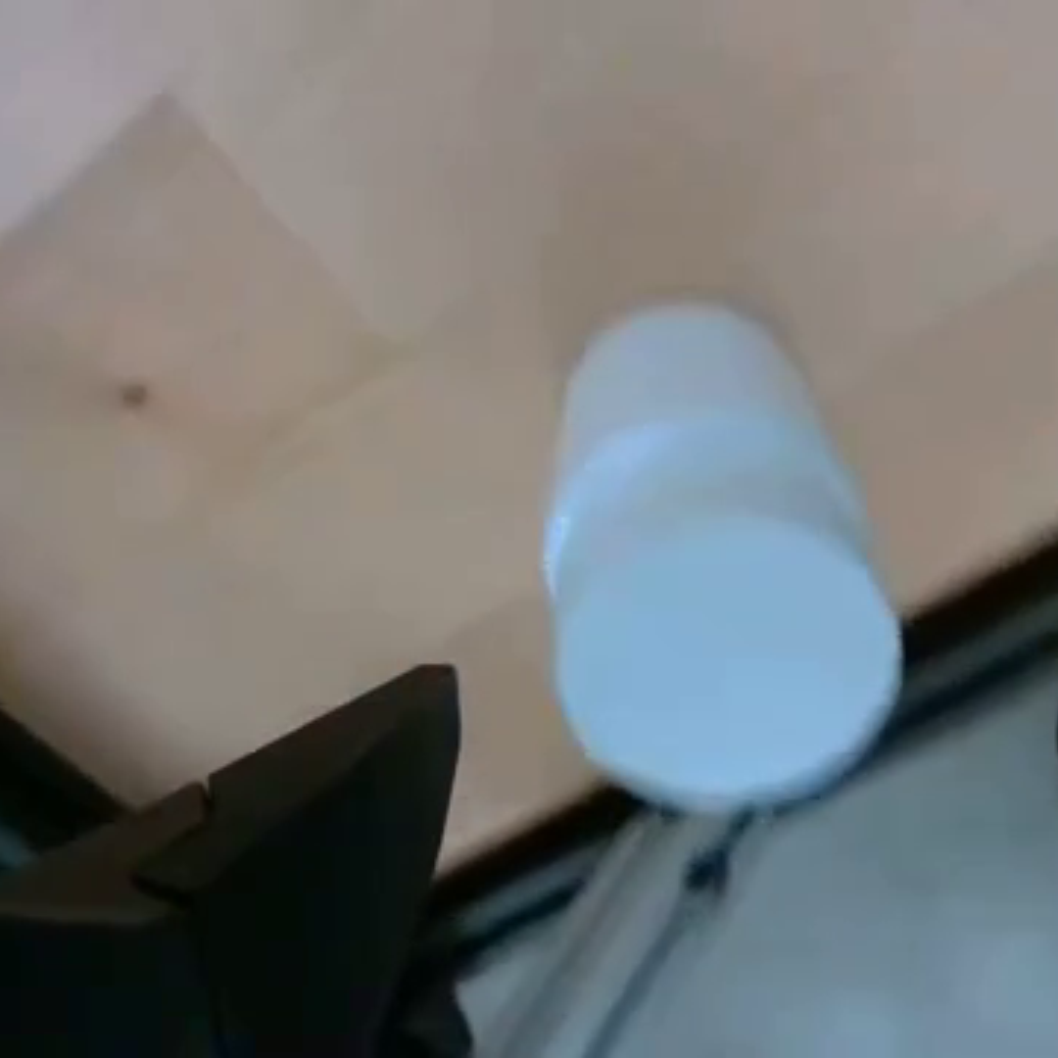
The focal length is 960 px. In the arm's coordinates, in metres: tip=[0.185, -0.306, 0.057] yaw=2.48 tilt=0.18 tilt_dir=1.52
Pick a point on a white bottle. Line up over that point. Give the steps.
White bottle: at (721, 574)
Going straight down, the gripper lands at: (729, 704)
Gap right in the picture ≈ -0.002 m
Gap up in the picture ≈ 0.021 m
Picture right, in the arm's axes = (cos(yaw), sin(yaw)) = (cos(2.48), sin(2.48)) = (-0.789, 0.614)
Picture up, in the arm's axes = (-sin(yaw), cos(yaw)) = (-0.614, -0.789)
Move = gap right * picture right + gap up * picture up = -0.002 * (-0.789, 0.614) + 0.021 * (-0.614, -0.789) = (-0.011, -0.018) m
Goal = tip + move = (0.185, -0.306) + (-0.011, -0.018) = (0.174, -0.324) m
Length of the move = sqrt((-0.011)^2 + (-0.018)^2) = 0.021 m
Lined up before the move (within 0.02 m)? 0.021 >= 0.02, so no
